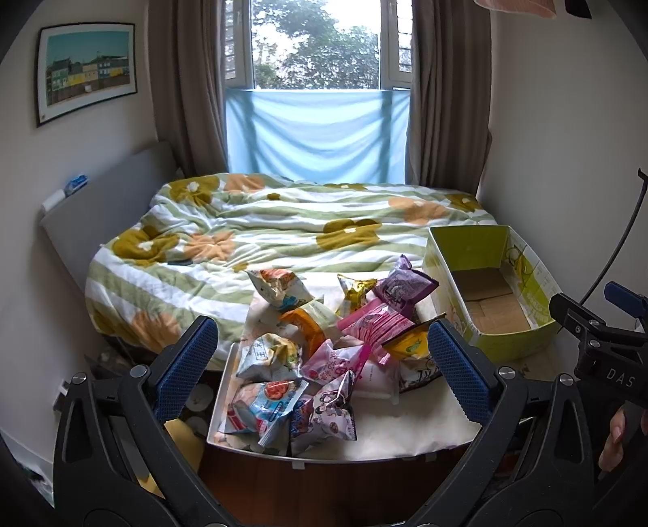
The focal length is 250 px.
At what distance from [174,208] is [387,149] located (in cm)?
140.8

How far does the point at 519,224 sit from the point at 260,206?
1405 mm

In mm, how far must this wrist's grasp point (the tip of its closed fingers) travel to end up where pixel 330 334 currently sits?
316

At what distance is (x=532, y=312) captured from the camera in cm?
41.6

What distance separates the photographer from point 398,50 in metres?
1.205

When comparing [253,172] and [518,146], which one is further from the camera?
[253,172]

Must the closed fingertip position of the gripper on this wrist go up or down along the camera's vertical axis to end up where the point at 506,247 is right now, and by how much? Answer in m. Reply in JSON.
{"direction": "up", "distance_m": 0.039}

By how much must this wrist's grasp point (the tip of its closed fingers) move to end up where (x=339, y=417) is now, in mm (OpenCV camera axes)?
(19, 182, 136)

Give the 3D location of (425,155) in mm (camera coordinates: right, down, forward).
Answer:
(660, -603, 1450)

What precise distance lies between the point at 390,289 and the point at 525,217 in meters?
1.103

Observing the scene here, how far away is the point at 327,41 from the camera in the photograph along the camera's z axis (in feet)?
3.974

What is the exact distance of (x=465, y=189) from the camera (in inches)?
61.10

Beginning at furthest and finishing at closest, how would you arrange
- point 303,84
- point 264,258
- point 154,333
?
point 303,84
point 264,258
point 154,333

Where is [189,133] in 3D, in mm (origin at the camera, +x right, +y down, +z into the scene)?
(-882, -754, 1332)

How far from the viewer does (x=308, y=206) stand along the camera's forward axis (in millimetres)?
1221

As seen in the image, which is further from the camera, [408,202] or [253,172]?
[253,172]

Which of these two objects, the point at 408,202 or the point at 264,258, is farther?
the point at 408,202

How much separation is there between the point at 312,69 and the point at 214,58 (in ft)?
2.116

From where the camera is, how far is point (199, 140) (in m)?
1.371

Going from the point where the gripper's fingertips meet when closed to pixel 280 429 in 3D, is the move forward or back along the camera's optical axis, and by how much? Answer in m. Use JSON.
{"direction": "forward", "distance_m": 0.151}

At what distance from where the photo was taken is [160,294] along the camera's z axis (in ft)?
2.527

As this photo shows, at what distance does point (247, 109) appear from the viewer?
146.7cm

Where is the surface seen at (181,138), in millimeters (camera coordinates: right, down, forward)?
(-955, -734, 1355)

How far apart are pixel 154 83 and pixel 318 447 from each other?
194.8 cm

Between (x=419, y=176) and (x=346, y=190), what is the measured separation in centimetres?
56.0

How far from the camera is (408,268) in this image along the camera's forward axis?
50.6 cm

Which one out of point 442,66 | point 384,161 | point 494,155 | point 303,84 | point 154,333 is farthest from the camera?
point 384,161
